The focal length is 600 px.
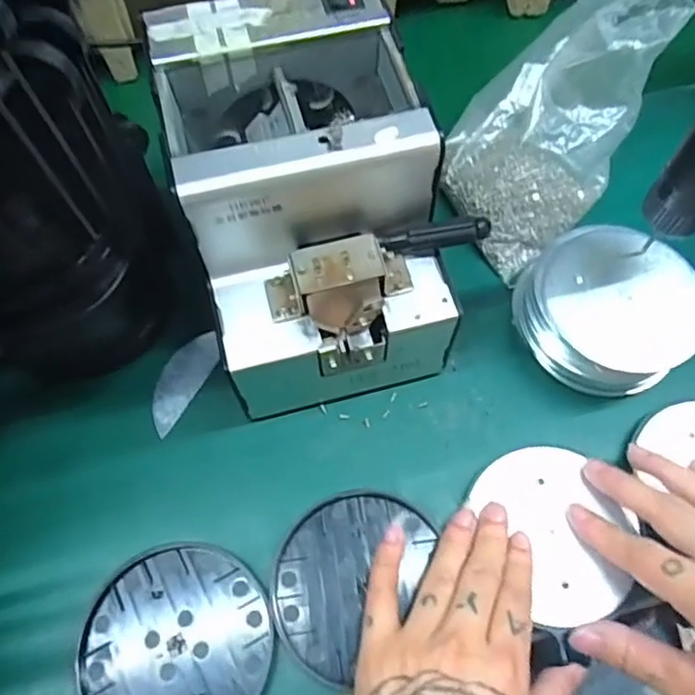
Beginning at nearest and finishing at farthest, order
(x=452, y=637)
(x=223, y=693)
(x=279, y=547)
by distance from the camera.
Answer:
(x=452, y=637), (x=223, y=693), (x=279, y=547)

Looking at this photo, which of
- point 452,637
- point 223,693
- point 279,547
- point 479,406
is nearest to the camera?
point 452,637

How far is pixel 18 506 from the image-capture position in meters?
0.35

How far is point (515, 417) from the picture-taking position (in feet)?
1.22

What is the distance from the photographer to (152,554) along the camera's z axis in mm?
331

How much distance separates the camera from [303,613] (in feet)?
1.06

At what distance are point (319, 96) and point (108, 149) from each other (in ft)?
0.45

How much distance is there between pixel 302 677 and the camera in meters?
0.31

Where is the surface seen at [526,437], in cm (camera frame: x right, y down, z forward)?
(10.9, 5.5, 36.4)

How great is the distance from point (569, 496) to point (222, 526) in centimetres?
19.9

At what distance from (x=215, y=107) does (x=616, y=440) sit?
0.979 ft

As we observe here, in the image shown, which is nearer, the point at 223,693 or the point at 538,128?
the point at 223,693

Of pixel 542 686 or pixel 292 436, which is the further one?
pixel 292 436

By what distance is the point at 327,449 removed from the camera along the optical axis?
0.37 meters

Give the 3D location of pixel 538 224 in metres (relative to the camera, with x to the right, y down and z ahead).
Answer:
(0.131, -0.085, 0.414)

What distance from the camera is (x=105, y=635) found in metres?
0.32

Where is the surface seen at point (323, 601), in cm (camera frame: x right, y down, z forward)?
(-1.3, 13.9, 32.9)

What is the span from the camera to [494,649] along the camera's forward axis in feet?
0.86

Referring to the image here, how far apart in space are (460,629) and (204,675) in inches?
5.44

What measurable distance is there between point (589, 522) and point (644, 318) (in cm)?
12.2

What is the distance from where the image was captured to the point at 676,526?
0.973 feet

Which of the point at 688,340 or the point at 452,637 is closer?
the point at 452,637

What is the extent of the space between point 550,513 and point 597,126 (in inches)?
9.95
